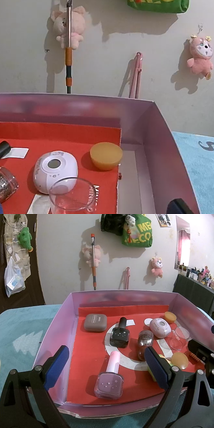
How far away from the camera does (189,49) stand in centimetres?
106.2

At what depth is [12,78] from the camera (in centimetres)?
120.4

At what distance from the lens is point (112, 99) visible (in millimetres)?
252

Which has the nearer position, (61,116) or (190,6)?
(61,116)

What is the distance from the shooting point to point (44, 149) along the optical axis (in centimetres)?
24.6

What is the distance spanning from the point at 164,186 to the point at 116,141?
10.1 cm

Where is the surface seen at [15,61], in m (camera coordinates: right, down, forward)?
(-0.566, -0.313, 1.156)

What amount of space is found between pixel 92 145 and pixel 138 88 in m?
0.948

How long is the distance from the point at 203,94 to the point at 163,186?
3.905 ft

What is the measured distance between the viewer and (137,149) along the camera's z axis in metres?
0.267

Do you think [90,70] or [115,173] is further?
[90,70]

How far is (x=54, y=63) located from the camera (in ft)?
3.813

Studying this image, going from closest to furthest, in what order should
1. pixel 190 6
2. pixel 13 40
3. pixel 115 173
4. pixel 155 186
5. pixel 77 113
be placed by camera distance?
pixel 155 186 → pixel 115 173 → pixel 77 113 → pixel 190 6 → pixel 13 40

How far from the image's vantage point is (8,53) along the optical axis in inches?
44.73

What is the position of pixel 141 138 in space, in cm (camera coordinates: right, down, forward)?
(4.8, 4.2, 27.0)

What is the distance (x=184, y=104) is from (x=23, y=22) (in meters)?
1.121

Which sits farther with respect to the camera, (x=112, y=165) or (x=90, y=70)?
(x=90, y=70)

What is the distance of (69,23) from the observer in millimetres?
953

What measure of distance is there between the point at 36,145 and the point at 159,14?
1.051 meters

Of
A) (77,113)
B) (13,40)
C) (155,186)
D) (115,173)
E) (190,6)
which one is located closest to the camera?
(155,186)

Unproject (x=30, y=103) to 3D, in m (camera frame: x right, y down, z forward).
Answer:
(-0.102, -0.008, 0.254)

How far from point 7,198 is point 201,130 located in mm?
1376

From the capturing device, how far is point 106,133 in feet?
0.831
